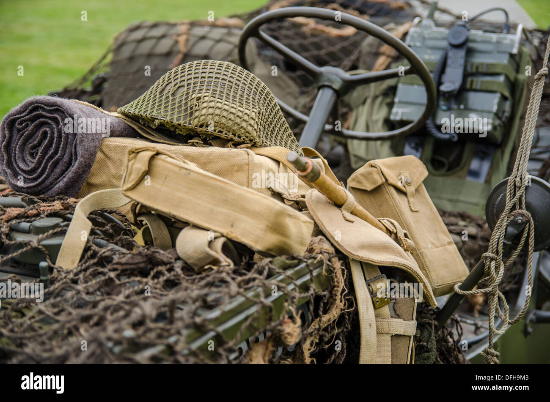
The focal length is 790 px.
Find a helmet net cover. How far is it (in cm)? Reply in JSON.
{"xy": [213, 106], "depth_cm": 125.0}
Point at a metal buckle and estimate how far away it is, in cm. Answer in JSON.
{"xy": [374, 295], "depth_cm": 118.2}
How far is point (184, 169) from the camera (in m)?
1.091
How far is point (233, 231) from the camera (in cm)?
106.2
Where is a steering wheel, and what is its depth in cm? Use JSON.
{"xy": [337, 76], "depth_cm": 172.4}
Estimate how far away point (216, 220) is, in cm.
107.5
